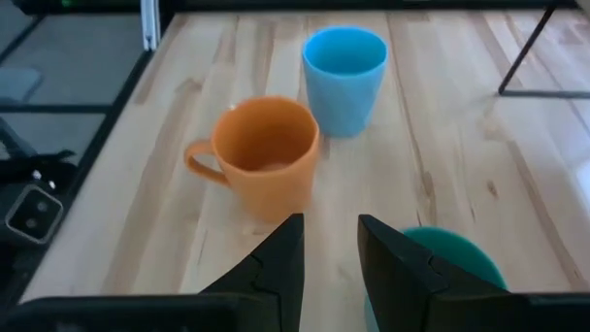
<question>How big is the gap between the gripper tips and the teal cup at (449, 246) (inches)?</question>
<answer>Distance is 4.8 in.</answer>
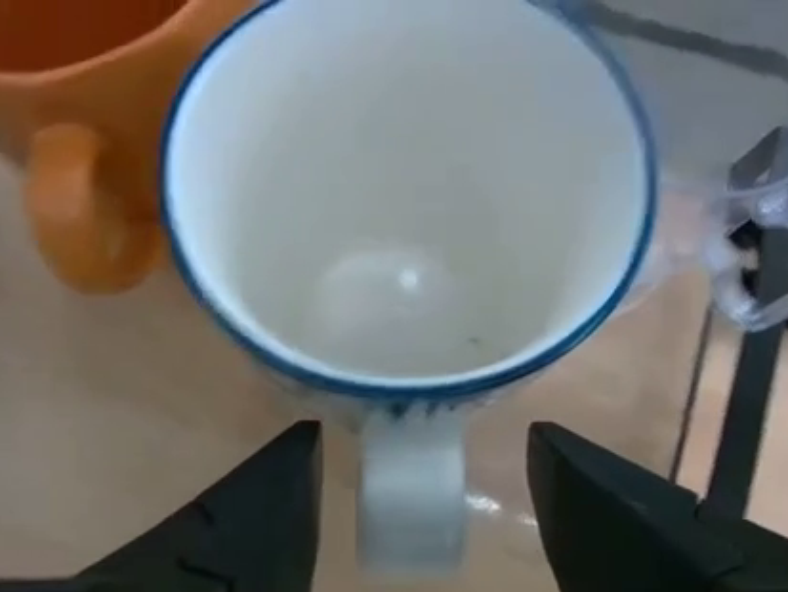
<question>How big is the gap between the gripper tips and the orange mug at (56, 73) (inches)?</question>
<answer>Distance is 4.1 in.</answer>
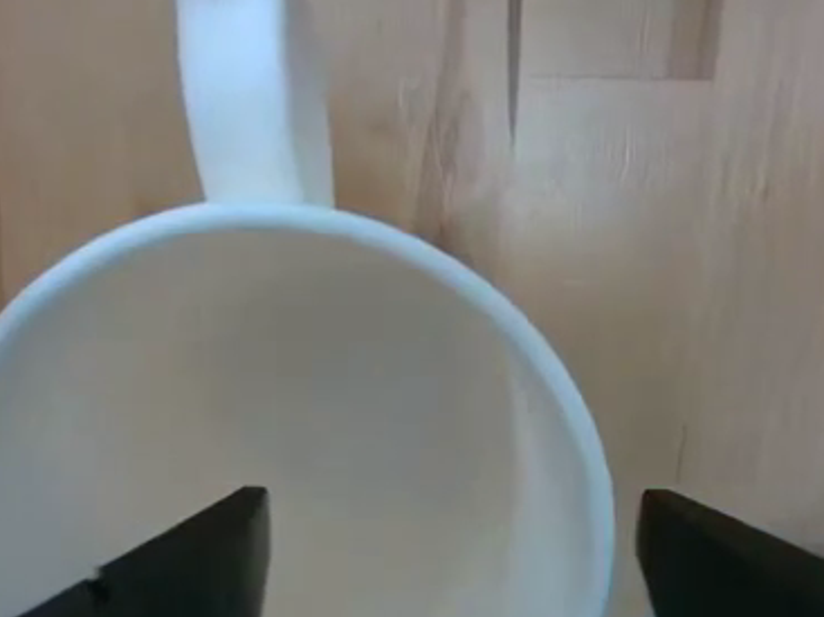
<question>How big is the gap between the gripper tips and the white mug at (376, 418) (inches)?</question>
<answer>Distance is 2.5 in.</answer>
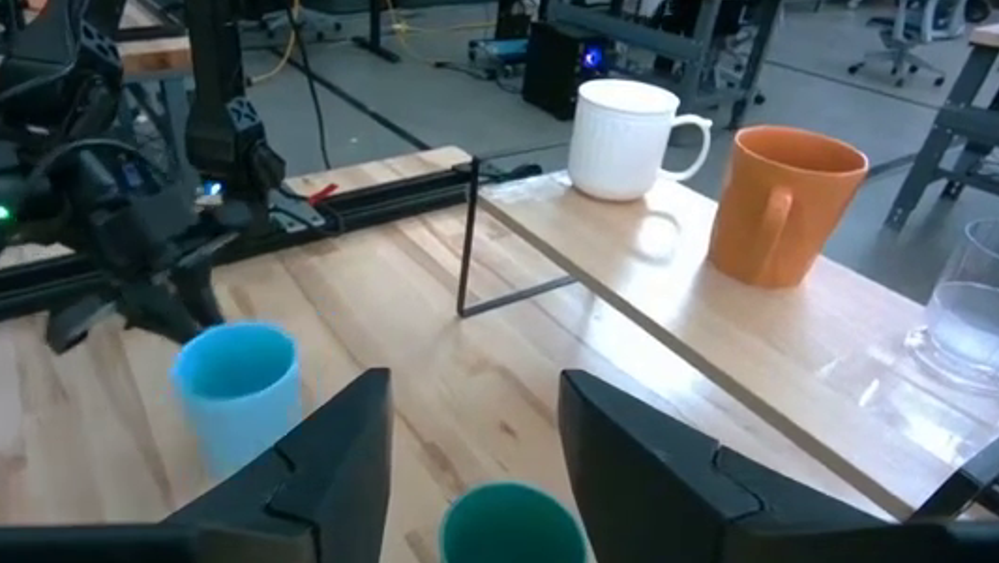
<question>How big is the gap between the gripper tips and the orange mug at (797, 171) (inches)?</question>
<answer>Distance is 14.7 in.</answer>
